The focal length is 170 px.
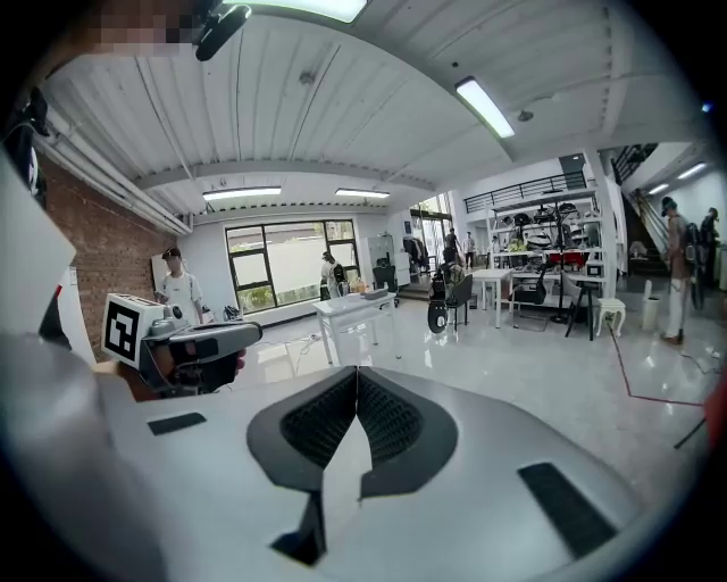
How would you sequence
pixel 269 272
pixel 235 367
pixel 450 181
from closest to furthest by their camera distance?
pixel 235 367 → pixel 450 181 → pixel 269 272

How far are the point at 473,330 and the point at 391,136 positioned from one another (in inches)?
119.73

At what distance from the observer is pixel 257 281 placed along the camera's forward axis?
160.16 inches

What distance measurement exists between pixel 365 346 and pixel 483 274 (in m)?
2.081

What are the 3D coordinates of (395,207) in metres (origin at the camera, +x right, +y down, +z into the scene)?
(1.173, -2.484, 5.173)

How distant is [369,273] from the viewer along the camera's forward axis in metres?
4.998

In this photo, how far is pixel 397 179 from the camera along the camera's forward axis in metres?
3.224

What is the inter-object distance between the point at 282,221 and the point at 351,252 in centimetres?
225.9

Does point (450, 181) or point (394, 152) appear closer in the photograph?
point (394, 152)

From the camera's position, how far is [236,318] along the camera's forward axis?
2.953 meters

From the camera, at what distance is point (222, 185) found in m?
2.241

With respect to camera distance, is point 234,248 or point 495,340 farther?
point 234,248

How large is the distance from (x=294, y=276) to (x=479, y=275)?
4.235 metres

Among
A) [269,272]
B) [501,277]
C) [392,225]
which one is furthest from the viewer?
[392,225]

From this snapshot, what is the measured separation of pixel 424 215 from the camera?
5712 millimetres

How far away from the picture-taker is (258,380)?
1.844m

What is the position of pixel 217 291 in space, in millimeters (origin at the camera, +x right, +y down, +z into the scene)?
(-3376, 168, 3391)

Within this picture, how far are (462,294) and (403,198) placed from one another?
373.3 centimetres

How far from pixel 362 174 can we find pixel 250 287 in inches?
147.22

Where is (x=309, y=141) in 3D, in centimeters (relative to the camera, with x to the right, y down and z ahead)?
(-66.9, -192.2, 185.7)

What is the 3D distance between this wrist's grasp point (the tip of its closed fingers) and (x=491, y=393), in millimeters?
1673

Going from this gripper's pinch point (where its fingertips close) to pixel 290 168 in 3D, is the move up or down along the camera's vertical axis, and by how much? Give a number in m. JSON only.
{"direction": "up", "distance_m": 1.800}

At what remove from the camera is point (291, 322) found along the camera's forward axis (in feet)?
13.832

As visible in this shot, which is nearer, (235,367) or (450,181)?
(235,367)

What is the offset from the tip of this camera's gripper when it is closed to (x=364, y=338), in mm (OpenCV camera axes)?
(81, 816, 2589)

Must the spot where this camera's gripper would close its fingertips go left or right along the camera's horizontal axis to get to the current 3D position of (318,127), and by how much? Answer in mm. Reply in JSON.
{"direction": "left", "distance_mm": 492}

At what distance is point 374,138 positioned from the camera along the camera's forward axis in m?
1.981
